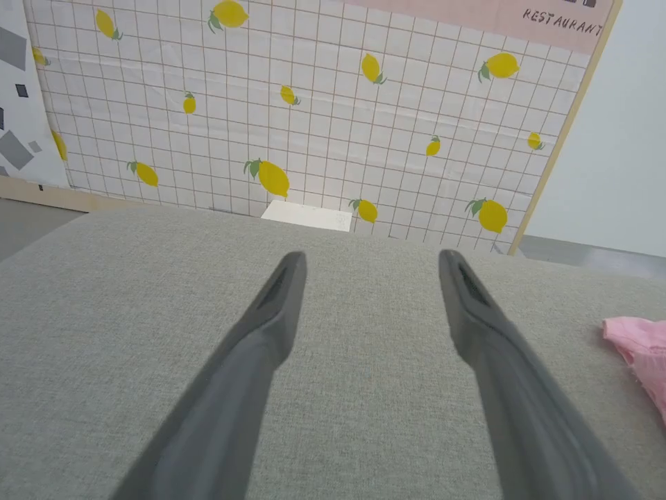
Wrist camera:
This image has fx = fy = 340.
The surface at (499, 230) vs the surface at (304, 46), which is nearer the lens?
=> The surface at (304, 46).
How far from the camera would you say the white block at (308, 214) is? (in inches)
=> Approximately 35.3 in.
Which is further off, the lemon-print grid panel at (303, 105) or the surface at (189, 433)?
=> The lemon-print grid panel at (303, 105).
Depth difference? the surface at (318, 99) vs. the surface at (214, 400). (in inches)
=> Approximately 28.0 in.
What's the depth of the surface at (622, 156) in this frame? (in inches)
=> Approximately 34.8 in.
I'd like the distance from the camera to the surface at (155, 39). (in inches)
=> Approximately 29.5 in.
